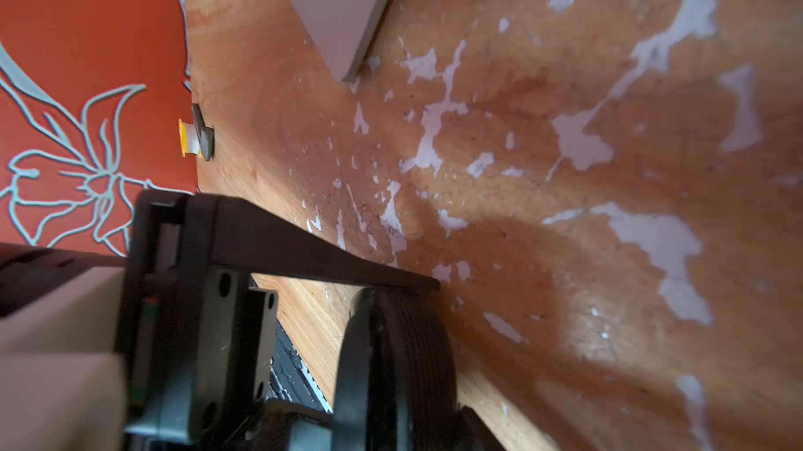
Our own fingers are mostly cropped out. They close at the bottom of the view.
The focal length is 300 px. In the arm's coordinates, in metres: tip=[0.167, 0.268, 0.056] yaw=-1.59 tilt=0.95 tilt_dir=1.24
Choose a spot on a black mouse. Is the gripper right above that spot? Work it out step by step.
Black mouse: at (392, 397)
Spot straight below the gripper: (460, 376)
Gap right in the picture ≈ 0.012 m, ignoring height (the point only appears left of the landing spot because of the viewpoint)
Gap up in the picture ≈ 0.018 m, ignoring height (the point only appears below the landing spot because of the viewpoint)
Picture right, in the arm's axes = (cos(yaw), sin(yaw)) = (cos(-1.59), sin(-1.59)) = (-0.019, -1.000)
Picture up, in the arm's axes = (-sin(yaw), cos(yaw)) = (1.000, -0.019)
Move = gap right × picture right + gap up × picture up = 0.012 × (-0.019, -1.000) + 0.018 × (1.000, -0.019) = (0.018, -0.012) m
New position = tip + move = (0.167, 0.268) + (0.018, -0.012) = (0.185, 0.256) m
Length of the move = √(0.018² + (-0.012)²) = 0.022 m
Lined up (within 0.02 m)? 0.022 ≥ 0.02, so no
